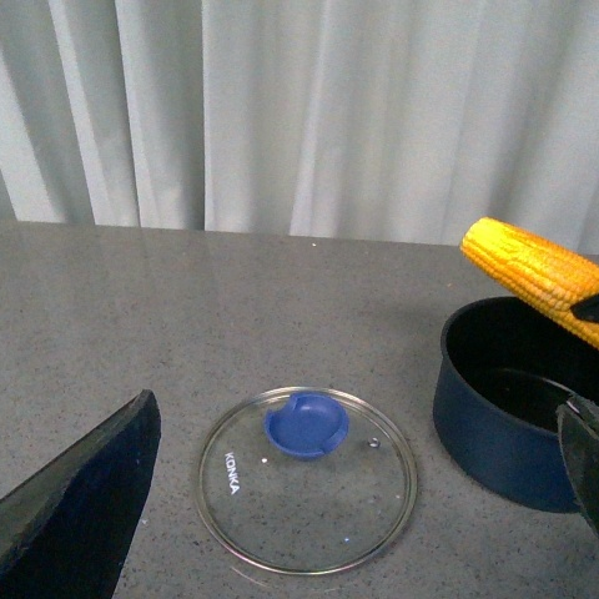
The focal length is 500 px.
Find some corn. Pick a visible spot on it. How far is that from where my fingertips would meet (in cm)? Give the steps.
Where the fingertips would meet: at (351, 411), depth ≈ 10.2 cm
Corn: at (543, 273), depth ≈ 36.0 cm
Forward = object depth - fingertip depth = 36.0 - 10.2 = 25.8 cm
Right of the fingertips ≈ 16.2 cm
Down from the fingertips ≈ -4.5 cm
Total distance = √(forward² + right² + down²) = √(25.8² + 16.2² + (-4.5)²) = 30.8 cm
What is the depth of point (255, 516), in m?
0.344
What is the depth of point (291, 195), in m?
0.719
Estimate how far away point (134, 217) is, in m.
0.755
